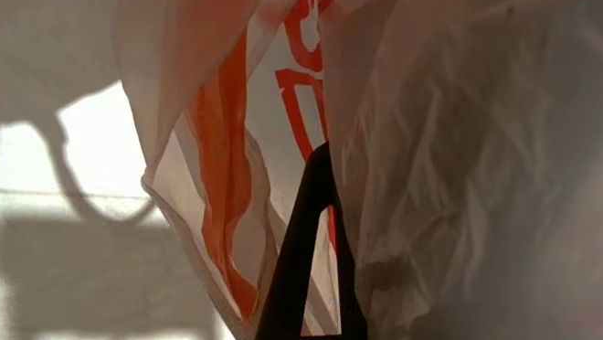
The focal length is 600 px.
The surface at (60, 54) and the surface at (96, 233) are 10.9cm apart.
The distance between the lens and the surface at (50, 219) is 35.2cm.
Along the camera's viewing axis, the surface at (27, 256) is 36.0cm out.
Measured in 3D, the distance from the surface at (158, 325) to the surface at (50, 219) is 10.4cm.
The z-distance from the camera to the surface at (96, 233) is 36.2cm.
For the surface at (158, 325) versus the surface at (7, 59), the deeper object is the surface at (158, 325).
